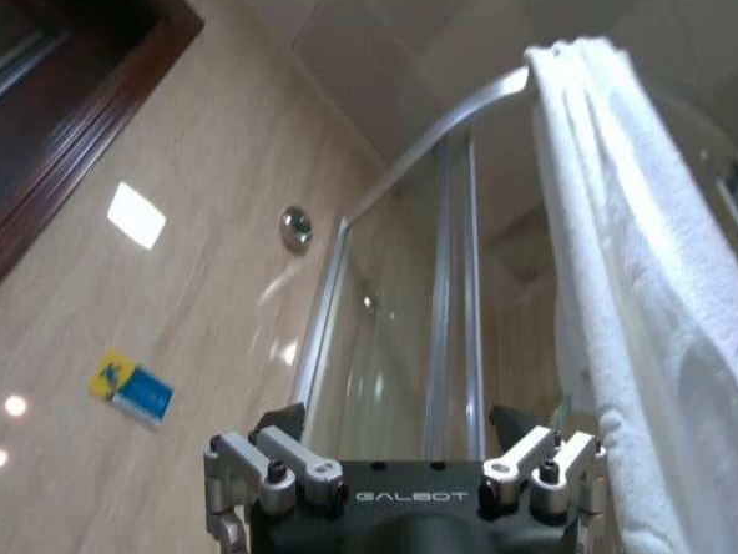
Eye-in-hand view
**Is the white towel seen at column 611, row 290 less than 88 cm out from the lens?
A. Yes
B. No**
A

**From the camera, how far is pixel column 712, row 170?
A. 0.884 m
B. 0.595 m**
A

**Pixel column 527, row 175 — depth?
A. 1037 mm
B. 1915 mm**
A

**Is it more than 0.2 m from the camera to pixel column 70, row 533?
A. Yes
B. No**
A

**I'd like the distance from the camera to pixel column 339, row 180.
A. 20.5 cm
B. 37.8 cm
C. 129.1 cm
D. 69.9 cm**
C

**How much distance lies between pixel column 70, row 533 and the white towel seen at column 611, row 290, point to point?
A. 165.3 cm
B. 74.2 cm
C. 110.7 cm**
B

